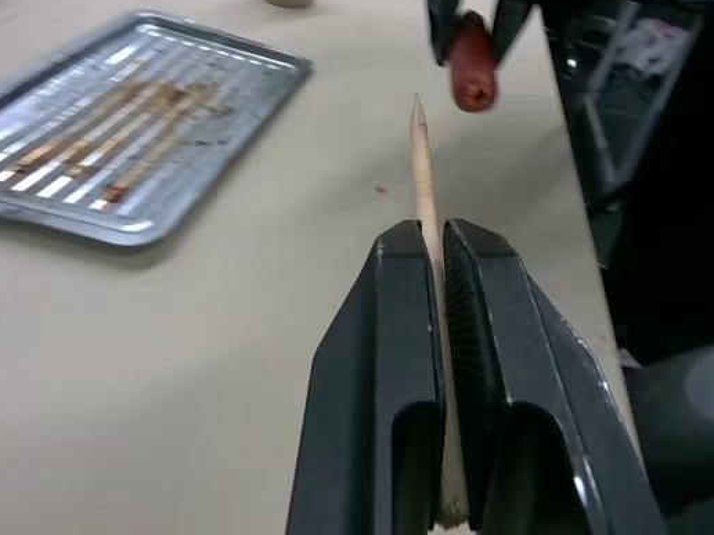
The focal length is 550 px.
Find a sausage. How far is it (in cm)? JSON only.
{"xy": [471, 79], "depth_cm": 21.4}
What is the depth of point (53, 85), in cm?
31.6
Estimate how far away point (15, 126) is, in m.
0.279
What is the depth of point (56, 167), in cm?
26.1
